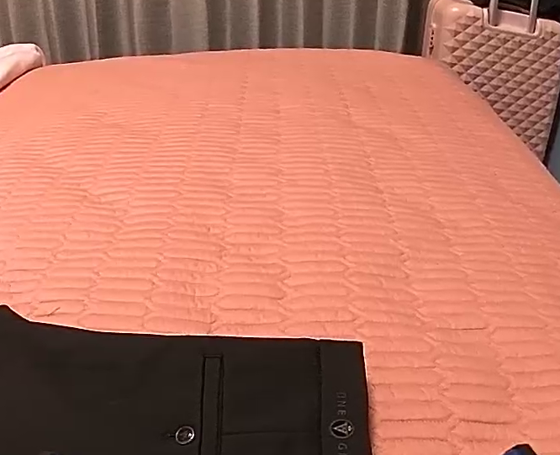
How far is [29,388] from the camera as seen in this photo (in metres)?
0.350

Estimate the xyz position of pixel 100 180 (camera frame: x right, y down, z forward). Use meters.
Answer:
(-0.249, -0.070, 0.692)

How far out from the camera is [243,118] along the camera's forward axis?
2.905 ft

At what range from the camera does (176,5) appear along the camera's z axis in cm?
164.2

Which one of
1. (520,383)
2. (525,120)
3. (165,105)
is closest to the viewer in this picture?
(520,383)

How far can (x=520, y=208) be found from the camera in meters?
0.659

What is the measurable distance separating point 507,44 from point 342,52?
526 millimetres

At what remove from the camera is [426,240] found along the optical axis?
0.578m

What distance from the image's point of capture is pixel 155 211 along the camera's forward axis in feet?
2.040

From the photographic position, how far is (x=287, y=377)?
13.96 inches

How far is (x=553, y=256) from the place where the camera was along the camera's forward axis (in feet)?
1.860

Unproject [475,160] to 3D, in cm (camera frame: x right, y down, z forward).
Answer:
(30.8, -11.3, 77.9)

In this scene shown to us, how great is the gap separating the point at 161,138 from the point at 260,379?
0.551 meters

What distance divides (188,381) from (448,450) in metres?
0.200

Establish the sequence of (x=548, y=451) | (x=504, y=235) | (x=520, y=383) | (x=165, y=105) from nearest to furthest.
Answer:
(x=548, y=451), (x=520, y=383), (x=504, y=235), (x=165, y=105)

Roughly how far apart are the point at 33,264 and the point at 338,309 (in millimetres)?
338

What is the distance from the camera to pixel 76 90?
1.061 m

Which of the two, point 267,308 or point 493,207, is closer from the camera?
point 267,308

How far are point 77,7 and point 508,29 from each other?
144.0 cm

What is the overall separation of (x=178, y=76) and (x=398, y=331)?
0.843 meters

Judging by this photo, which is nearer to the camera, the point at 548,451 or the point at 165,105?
the point at 548,451

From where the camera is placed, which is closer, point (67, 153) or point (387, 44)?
point (67, 153)

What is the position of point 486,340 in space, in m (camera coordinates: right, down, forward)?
(0.191, 0.100, 0.442)
